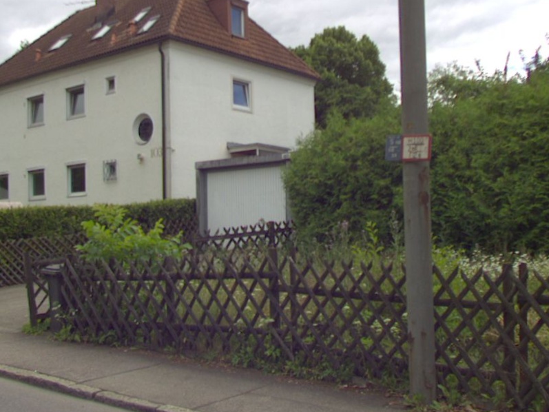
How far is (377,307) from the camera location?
5.92m

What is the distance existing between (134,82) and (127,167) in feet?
9.16

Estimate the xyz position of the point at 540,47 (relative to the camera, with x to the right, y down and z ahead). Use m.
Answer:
(6.24, -3.64, 16.79)

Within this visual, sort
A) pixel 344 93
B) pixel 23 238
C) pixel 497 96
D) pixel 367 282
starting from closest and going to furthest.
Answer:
pixel 367 282 < pixel 497 96 < pixel 23 238 < pixel 344 93

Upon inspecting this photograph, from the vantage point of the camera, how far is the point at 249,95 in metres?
25.3

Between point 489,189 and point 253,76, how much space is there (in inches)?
671

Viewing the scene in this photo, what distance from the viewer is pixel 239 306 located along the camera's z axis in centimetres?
679

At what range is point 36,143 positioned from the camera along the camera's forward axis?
86.3 ft

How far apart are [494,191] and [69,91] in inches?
764

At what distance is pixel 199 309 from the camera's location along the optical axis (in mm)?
7525

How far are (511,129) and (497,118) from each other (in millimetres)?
311

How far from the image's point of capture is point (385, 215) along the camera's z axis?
33.4ft

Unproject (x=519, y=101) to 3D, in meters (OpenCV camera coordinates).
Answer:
(3.44, -1.44, 10.04)

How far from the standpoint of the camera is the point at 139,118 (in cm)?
2284

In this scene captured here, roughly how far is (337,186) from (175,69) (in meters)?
12.7

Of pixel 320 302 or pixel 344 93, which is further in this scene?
pixel 344 93

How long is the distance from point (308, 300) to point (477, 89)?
11.7m

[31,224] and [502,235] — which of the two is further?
[31,224]

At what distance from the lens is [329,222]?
10976 mm

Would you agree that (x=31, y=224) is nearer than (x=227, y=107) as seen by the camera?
Yes

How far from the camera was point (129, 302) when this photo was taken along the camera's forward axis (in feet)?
25.2

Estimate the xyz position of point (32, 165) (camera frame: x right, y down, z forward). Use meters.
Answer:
(-9.57, -1.55, 26.45)

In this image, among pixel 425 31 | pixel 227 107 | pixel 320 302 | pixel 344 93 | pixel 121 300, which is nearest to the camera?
pixel 425 31
